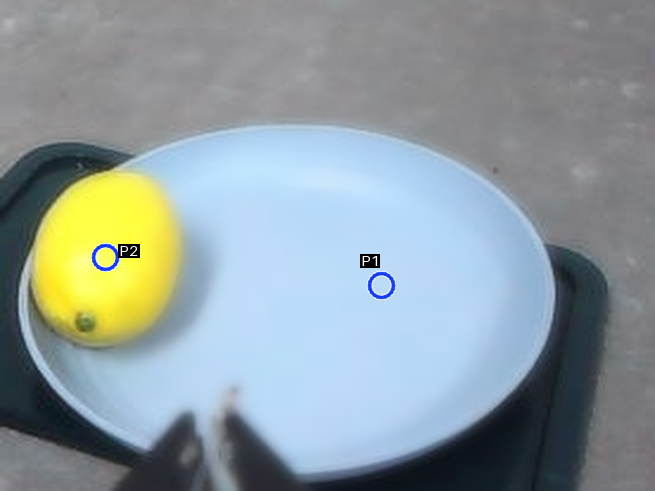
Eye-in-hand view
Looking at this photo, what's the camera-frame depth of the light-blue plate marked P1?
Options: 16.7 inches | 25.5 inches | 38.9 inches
16.7 inches
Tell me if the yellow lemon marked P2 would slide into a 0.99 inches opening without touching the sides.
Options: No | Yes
No
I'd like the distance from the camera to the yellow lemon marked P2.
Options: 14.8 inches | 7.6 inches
14.8 inches
